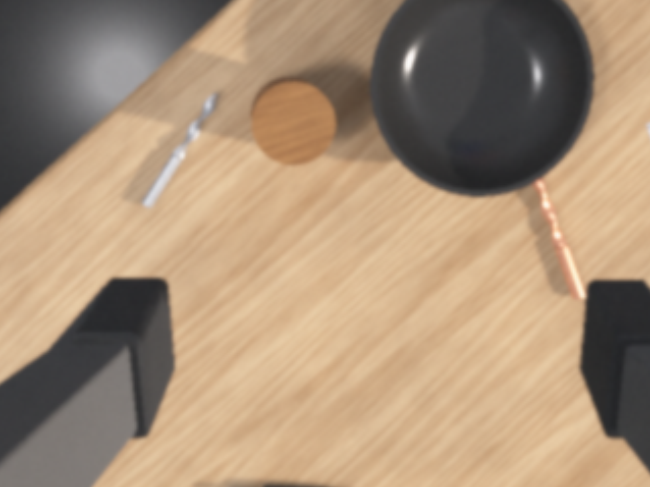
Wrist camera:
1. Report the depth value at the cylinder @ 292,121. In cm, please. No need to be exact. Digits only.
35
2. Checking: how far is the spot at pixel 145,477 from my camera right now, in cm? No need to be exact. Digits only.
43
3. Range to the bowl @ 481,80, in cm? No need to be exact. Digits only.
39
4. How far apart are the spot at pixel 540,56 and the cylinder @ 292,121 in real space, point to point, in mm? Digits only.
120
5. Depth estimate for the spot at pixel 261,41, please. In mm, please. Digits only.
385
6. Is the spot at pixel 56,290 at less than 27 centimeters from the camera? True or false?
false
